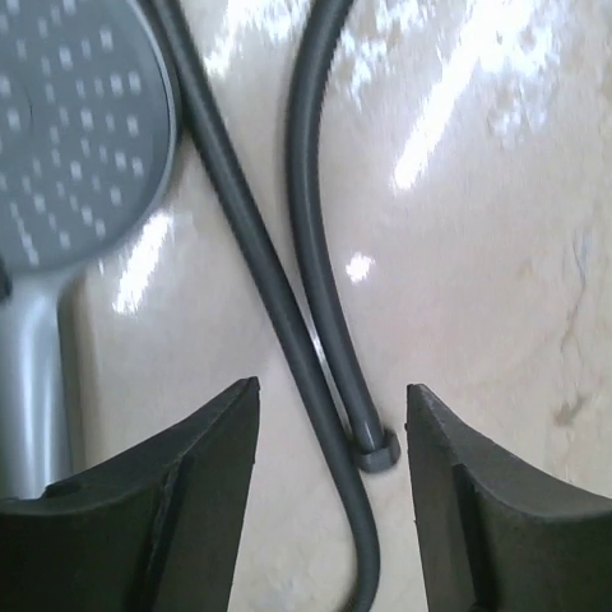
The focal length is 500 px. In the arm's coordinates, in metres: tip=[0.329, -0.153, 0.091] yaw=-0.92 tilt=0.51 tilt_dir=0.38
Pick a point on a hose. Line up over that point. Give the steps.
Hose: pixel (202, 114)
Going straight down, the gripper lands at: (313, 310)
Offset right in the image ≈ -0.038 m
Offset up in the image ≈ 0.078 m
Image right, in the arm's axes = (cos(yaw), sin(yaw)) = (cos(-0.92), sin(-0.92)) = (0.606, -0.796)
Image up, in the arm's axes = (-sin(yaw), cos(yaw)) = (0.796, 0.606)
Move = offset right × image right + offset up × image up = -0.038 × (0.606, -0.796) + 0.078 × (0.796, 0.606) = (0.039, 0.078) m
Target = tip + move = (0.329, -0.153) + (0.039, 0.078) = (0.368, -0.075) m
Length of the move = √(0.039² + 0.078²) = 0.087 m
Lined up to begin with (within 0.02 m)? 0.087 ≥ 0.02, so no
